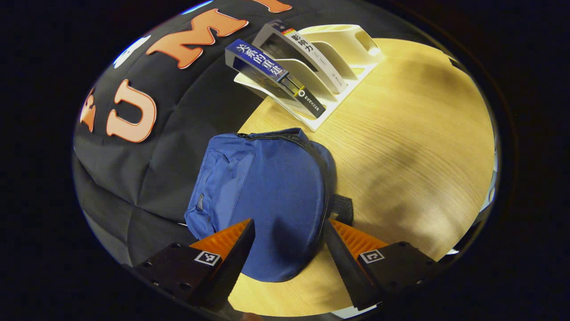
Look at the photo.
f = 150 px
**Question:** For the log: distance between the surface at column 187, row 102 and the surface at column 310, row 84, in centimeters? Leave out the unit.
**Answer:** 49.9

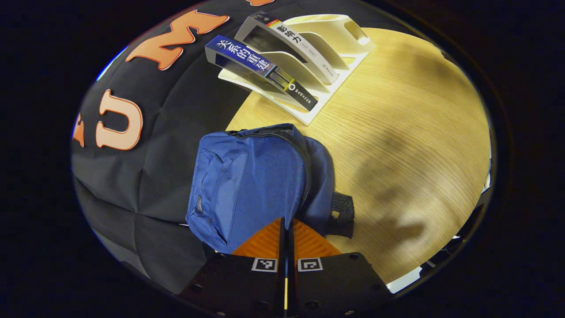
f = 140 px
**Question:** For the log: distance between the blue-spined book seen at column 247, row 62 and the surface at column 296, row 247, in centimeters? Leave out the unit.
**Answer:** 26.0

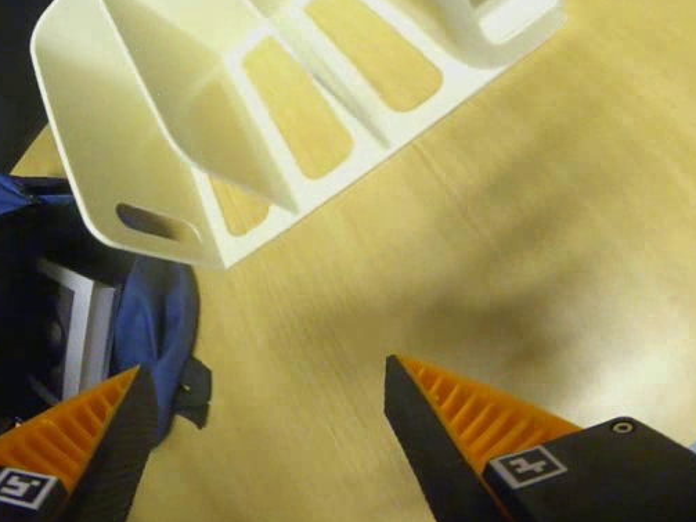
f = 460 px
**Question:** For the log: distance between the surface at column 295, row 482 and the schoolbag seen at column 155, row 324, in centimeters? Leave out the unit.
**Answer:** 18.3

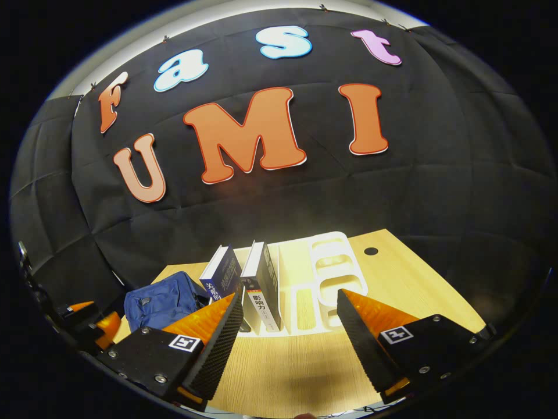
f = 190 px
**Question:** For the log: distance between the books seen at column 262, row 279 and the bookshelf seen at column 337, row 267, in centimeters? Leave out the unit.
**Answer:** 17.6

